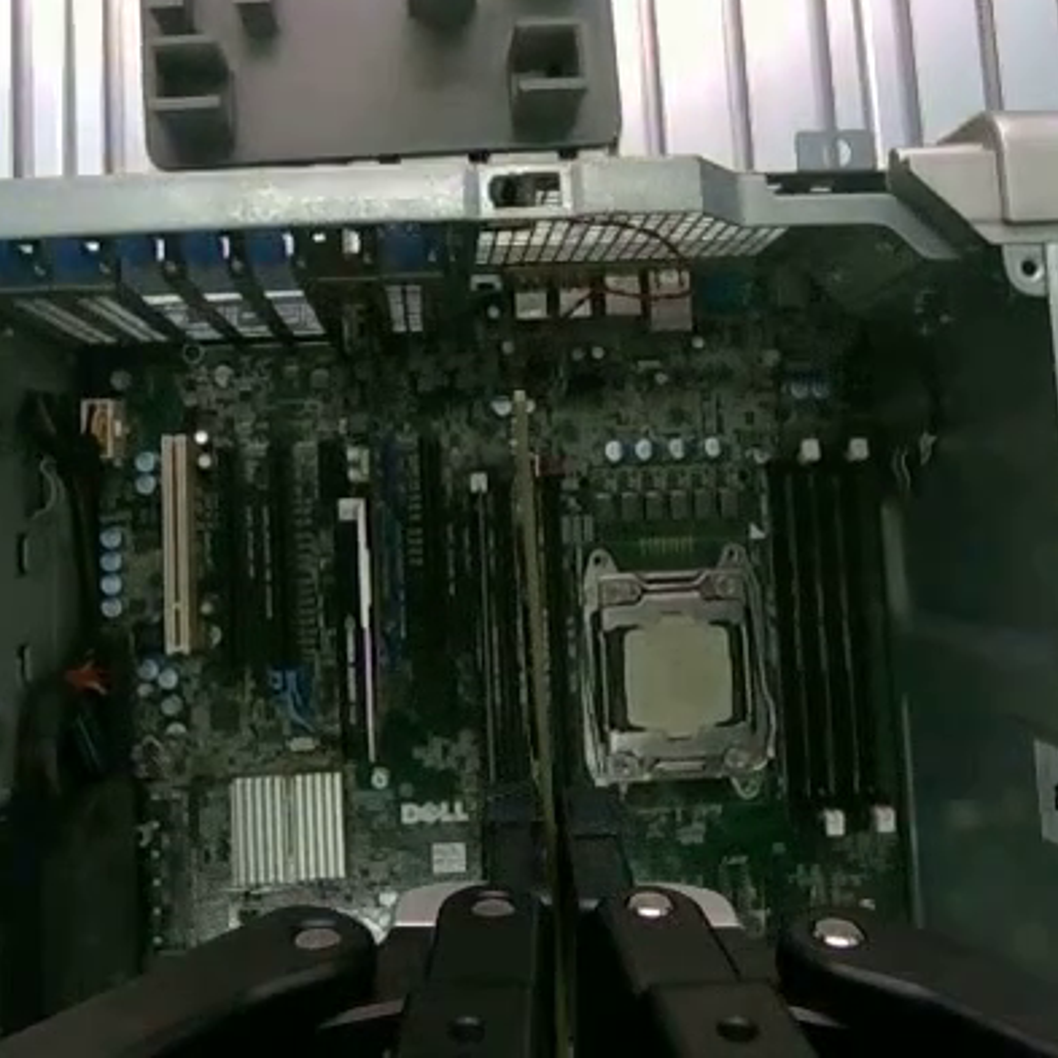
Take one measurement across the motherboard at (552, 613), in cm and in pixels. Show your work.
Real size ≈ 30.6 cm
Opposite edges: (132, 648), (881, 587)
Size in pixels = √((881 − 132)² + (648 − 587)²) = 751 px
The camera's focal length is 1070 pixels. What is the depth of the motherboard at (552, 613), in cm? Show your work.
Depth = focal length × real size ÷ size in pixels = 1070 × 30.6 ÷ 751 = 43.6 cm
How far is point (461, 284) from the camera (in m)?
0.416
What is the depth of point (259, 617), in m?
0.429
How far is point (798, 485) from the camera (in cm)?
44.3
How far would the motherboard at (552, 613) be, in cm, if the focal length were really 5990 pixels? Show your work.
Depth = focal length × real size ÷ size in pixels = 5990 × 30.6 ÷ 751 = 244.1 cm
